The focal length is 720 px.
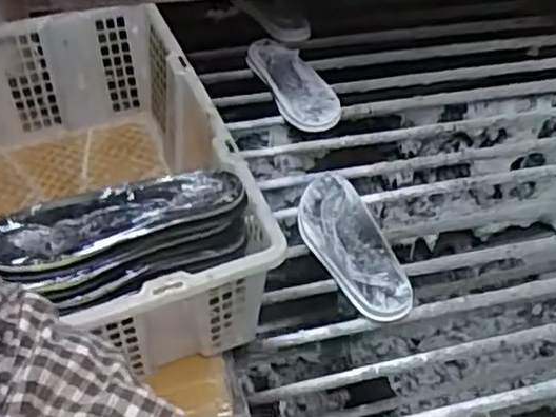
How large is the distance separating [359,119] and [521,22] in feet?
1.510

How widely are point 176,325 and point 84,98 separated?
43.7cm

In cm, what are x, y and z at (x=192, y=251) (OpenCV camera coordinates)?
(-8.0, 4.0, 68.2)

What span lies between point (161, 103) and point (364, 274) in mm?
384

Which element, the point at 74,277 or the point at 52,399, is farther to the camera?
the point at 74,277

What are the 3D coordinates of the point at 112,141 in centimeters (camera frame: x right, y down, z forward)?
(-23.0, -9.3, 101.7)

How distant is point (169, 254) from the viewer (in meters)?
0.672

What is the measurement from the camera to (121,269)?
2.153 ft

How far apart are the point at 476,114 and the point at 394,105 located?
15.0cm

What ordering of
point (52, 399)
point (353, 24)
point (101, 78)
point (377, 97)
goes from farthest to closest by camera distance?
point (353, 24)
point (377, 97)
point (101, 78)
point (52, 399)

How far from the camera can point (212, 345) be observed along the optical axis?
2.491 feet

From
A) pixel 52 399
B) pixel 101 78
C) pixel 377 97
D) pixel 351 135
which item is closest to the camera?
pixel 52 399

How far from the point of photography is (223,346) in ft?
2.522

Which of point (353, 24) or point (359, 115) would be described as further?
point (353, 24)

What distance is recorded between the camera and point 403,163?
1102 mm

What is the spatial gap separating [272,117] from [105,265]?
55.1 centimetres

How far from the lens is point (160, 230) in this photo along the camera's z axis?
654 millimetres

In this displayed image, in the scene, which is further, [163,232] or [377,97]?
[377,97]

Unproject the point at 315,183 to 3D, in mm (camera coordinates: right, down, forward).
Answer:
(52, -34, 1000)

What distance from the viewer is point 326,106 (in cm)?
114.6

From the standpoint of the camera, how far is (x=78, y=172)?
973mm

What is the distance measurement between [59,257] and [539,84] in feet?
3.165

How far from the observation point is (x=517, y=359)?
4.500 ft
